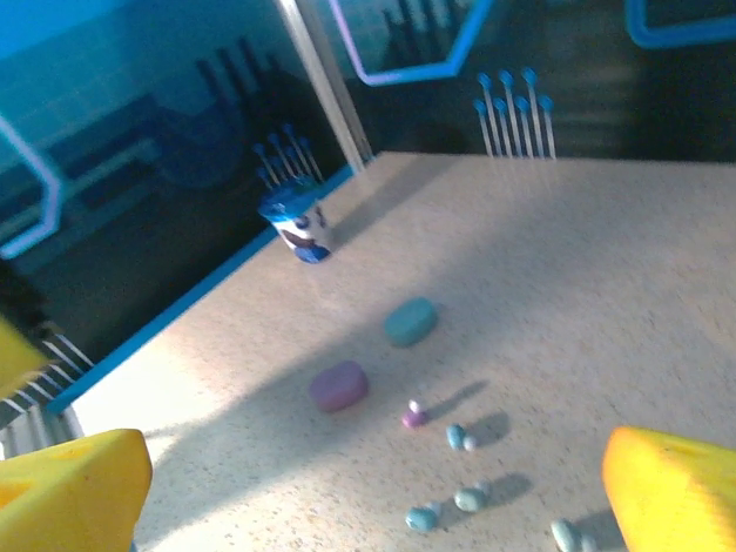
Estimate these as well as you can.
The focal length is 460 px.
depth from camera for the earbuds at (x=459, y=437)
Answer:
37.6 cm from the camera.
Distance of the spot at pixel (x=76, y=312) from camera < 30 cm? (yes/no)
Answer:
No.
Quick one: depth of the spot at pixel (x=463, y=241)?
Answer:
The spot at pixel (x=463, y=241) sits about 60.6 cm away.
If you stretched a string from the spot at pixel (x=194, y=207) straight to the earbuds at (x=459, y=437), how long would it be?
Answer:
Roughly 61.9 cm in a straight line.
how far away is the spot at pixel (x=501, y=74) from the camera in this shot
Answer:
65.7 cm from the camera.
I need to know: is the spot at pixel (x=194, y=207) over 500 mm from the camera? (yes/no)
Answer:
Yes.
